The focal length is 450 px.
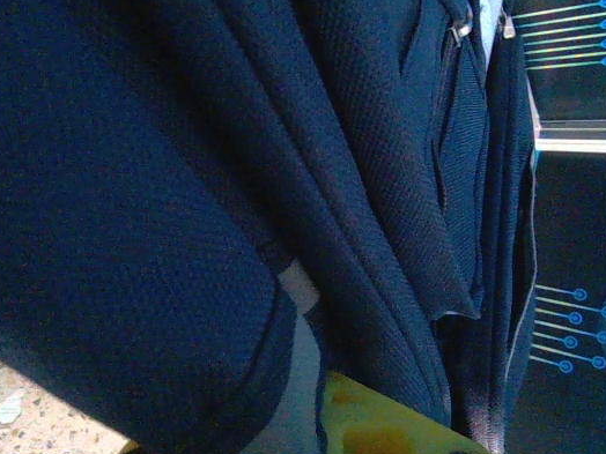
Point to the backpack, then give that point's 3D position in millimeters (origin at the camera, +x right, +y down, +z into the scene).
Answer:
[101,192], at (-24, -4, 53)

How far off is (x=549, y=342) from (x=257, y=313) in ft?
2.486

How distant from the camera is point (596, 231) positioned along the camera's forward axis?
70.0cm

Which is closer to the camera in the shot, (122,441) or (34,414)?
(34,414)

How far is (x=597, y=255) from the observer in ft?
2.263

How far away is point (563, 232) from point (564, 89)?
0.224m

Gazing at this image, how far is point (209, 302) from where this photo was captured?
0.188ft

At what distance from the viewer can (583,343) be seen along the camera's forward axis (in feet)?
2.186

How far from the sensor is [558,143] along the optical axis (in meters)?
0.740

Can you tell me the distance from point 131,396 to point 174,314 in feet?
0.034

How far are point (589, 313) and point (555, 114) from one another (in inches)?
12.44

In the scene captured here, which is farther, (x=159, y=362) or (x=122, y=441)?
(x=122, y=441)

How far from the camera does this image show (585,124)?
71.6 cm

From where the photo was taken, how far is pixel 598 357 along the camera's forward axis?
651 millimetres

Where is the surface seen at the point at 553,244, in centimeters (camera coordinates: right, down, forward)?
(40.5, 2.8, 72.8)

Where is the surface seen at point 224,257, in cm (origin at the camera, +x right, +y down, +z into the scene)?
(-1.1, 0.4, 6.1)

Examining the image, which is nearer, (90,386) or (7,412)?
(90,386)

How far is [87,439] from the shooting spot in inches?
6.21
